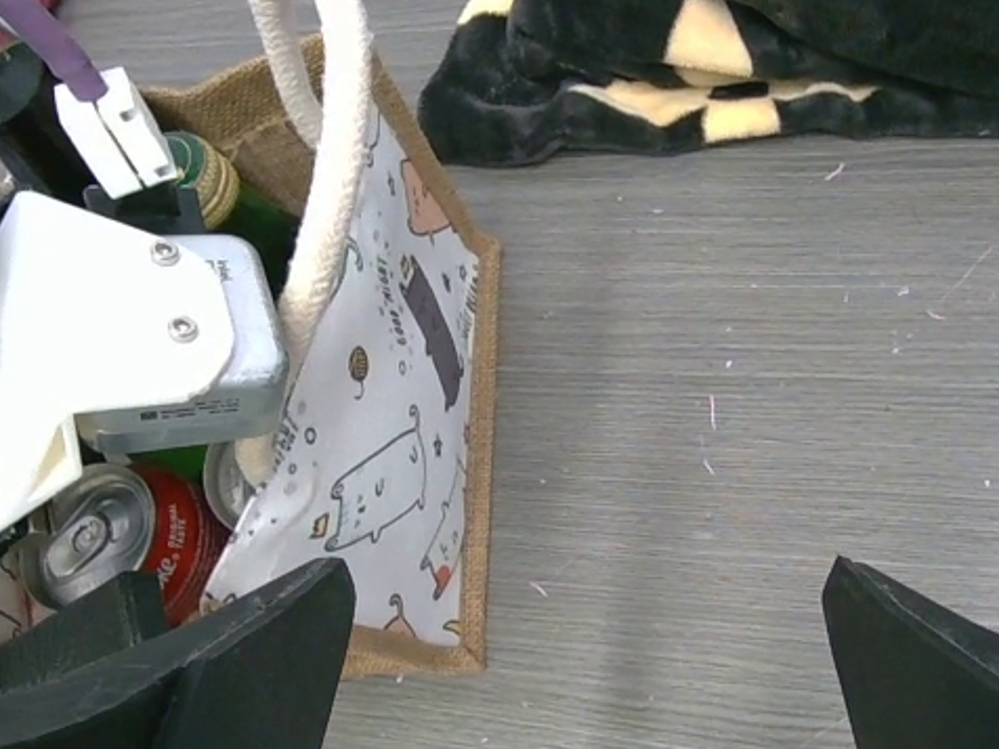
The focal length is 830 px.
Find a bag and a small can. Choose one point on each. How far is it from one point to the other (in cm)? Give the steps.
Bag: at (372, 473), depth ≈ 28.1 cm
Small can: at (120, 519), depth ≈ 27.9 cm
Offset in the image plane ≈ 8.7 cm
Depth offset = 28.1 - 27.9 = 0.2 cm
Distance = sqrt(offset in the image plane^2 + depth offset^2) = sqrt(8.7^2 + 0.2^2) = 8.7 cm
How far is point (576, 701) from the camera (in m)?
0.362
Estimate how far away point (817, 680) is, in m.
0.345
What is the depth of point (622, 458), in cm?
38.7
